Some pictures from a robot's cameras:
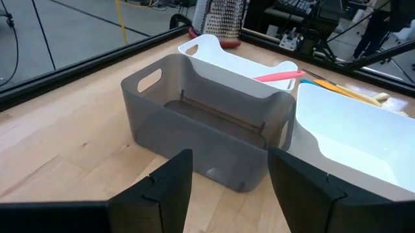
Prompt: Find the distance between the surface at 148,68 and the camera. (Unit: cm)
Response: 27.1

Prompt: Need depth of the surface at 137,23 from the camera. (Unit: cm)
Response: 336.9

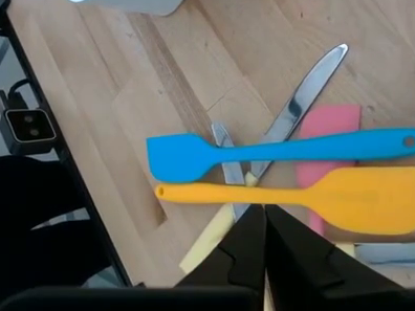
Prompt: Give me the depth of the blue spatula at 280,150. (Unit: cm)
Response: 22.9

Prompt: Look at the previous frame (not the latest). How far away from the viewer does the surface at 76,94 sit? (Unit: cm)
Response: 32.7

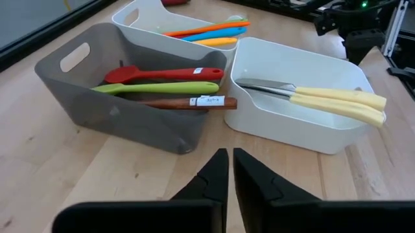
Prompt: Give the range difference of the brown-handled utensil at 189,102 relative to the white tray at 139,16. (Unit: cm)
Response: -17.3

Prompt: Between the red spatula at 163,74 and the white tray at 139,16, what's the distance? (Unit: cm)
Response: 18.0

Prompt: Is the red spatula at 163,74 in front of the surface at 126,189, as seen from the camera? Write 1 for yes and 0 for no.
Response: 0

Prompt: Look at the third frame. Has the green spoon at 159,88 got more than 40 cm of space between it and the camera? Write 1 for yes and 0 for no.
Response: 0

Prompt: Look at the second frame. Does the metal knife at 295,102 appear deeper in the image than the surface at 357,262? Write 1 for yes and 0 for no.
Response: 1

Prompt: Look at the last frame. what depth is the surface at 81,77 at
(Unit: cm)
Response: 28.8

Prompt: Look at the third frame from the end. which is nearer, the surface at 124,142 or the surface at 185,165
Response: surface at 185,165

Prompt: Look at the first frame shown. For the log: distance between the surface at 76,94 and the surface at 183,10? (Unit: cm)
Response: 422.7

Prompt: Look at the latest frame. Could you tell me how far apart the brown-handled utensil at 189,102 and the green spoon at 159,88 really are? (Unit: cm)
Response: 5.7

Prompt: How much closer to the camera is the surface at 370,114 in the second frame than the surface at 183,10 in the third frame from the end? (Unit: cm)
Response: 381.0

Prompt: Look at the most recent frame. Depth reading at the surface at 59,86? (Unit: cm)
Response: 21.8

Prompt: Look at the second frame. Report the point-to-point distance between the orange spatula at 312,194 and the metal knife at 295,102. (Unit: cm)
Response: 6.4

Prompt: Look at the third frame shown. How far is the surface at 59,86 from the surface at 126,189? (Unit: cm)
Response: 13.0

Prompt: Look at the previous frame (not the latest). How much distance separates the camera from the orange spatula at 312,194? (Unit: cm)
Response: 21.8

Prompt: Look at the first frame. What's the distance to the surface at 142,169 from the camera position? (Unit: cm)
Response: 24.7

